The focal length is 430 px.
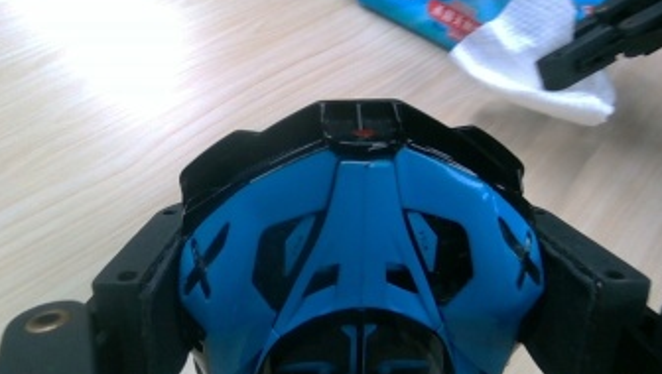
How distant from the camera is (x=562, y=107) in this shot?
0.26 m

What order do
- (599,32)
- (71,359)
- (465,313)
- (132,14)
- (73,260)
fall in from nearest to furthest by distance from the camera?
(71,359) < (465,313) < (73,260) < (599,32) < (132,14)

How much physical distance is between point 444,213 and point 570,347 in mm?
31

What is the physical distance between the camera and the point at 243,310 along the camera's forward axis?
7.1cm

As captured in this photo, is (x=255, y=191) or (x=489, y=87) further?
(x=489, y=87)

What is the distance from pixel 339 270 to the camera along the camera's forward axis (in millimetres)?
68

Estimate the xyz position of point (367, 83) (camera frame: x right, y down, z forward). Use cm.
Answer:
(2.7, -7.9, 33.2)

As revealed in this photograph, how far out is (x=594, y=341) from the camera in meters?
0.07

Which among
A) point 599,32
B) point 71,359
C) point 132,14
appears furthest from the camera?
point 132,14

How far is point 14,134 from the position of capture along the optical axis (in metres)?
0.26

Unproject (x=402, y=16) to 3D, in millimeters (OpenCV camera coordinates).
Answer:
(61, -145, 371)

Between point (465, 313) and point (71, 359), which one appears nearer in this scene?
point (71, 359)

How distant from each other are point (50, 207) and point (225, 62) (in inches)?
6.44

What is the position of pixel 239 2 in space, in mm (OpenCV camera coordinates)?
(-82, -163, 377)

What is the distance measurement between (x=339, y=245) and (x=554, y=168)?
0.28 m

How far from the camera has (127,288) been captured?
0.06 m

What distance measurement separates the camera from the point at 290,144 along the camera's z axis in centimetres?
7.0

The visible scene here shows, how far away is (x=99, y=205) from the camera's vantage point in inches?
9.28

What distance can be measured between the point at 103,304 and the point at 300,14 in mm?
357

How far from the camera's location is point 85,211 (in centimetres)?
23.2

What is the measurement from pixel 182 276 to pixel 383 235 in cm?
3.5

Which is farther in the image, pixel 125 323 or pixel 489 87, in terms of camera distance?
pixel 489 87
